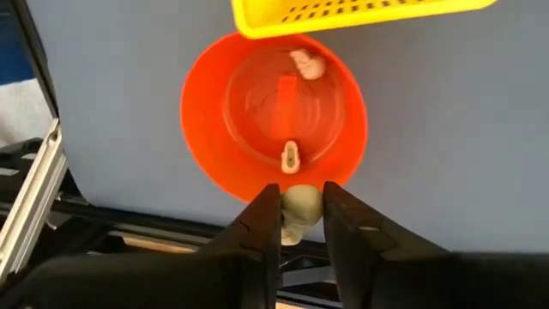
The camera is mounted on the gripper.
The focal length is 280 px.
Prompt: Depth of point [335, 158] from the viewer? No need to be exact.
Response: 7 inches

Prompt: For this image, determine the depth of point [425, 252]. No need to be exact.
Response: 2 inches

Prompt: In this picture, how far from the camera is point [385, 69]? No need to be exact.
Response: 7 inches

